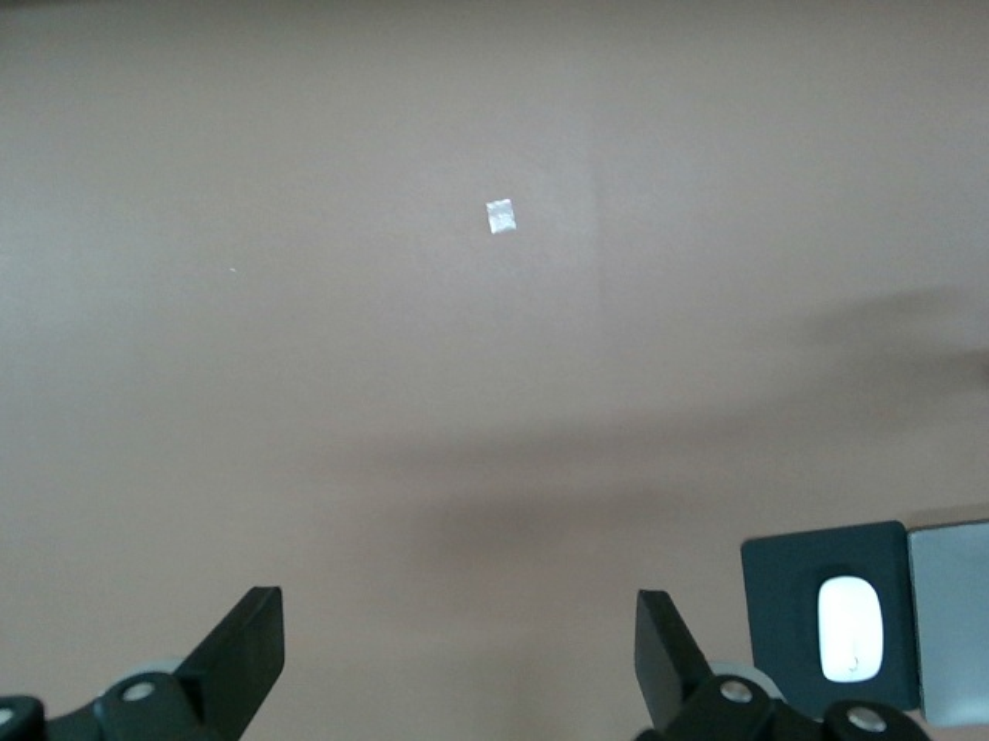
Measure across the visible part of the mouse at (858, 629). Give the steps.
True size ≈ 6.3 cm
Opposite edges: (818, 629), (883, 629)
Size in the image = 883 - 818 = 65 px
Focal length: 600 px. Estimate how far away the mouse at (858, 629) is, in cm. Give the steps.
Depth = focal length × true size / size in the image = 600 × 6.3 / 65 = 58.2 cm
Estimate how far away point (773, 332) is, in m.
0.583
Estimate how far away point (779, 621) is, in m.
0.613
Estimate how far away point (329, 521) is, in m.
0.636
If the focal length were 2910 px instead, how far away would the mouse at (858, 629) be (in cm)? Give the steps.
Depth = focal length × true size / size in the image = 2910 × 6.3 / 65 = 282.0 cm
